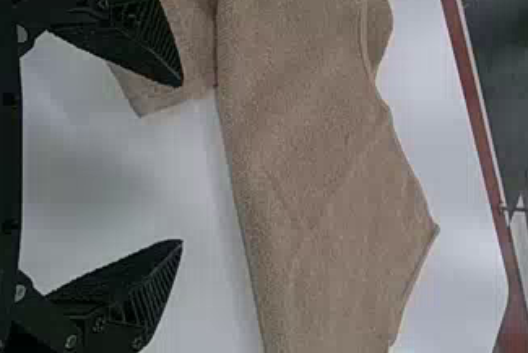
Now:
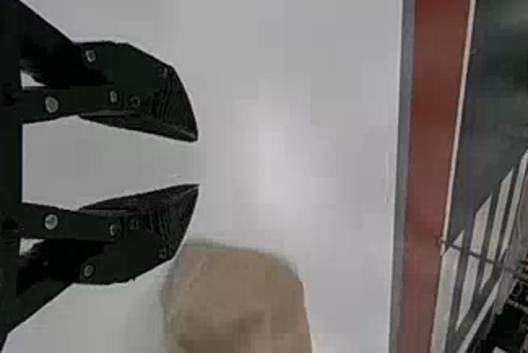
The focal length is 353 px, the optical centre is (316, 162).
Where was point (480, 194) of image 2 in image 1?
[524, 154]
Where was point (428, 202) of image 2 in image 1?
hidden
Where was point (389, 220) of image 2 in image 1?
[458, 89]
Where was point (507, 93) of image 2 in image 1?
[514, 43]
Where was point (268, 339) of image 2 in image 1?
[365, 221]
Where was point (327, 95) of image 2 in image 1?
out of view
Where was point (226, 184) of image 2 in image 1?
out of view
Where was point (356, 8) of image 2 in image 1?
out of view
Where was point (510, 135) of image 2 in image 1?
out of view
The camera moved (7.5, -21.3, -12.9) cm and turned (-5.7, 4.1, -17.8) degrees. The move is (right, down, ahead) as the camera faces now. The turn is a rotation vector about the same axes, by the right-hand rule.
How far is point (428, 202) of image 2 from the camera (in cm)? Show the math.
In image 1: hidden, so can't triangulate
Depth by eye ≈ 306.2 cm
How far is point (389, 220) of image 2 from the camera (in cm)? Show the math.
In image 1: (458, 89)
Lens distortion: small
Corrected for the turn = (458, 89) rotated by (5.7, -4.1, 17.8) degrees = (453, 98)
Disparity in y = 98 − 220 = -122 px
Pixels from centre = 98 − 162 = -64 px
Depth = (focal length × move down − pixels from centre × move ahead) ÷ disparity = (353 × (-21.3) − (-64) × (-12.9)) ÷ (-122) = (-7518.9 − 825.6) ÷ (-122) = -8344.5 ÷ (-122) = 68.4 cm
